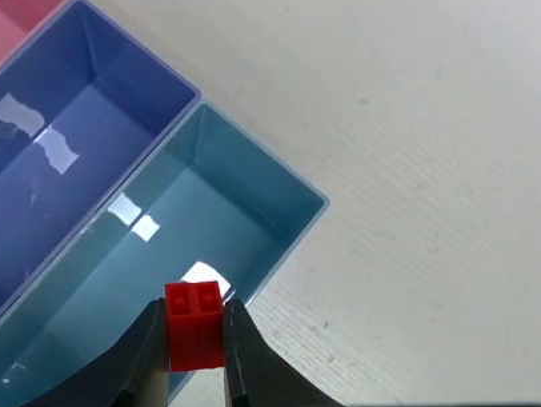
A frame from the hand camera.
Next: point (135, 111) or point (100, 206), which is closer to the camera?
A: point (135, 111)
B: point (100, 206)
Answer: B: point (100, 206)
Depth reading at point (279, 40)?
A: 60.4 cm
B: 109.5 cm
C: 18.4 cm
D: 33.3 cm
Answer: D: 33.3 cm
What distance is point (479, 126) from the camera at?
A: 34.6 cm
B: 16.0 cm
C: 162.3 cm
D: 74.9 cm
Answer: A: 34.6 cm
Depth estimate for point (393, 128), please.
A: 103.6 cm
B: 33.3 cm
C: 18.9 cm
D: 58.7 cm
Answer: B: 33.3 cm
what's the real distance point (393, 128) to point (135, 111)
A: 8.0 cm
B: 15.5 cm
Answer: B: 15.5 cm
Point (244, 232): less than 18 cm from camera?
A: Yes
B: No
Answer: B: No
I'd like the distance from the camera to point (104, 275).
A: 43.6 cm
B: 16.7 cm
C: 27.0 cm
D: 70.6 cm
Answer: C: 27.0 cm
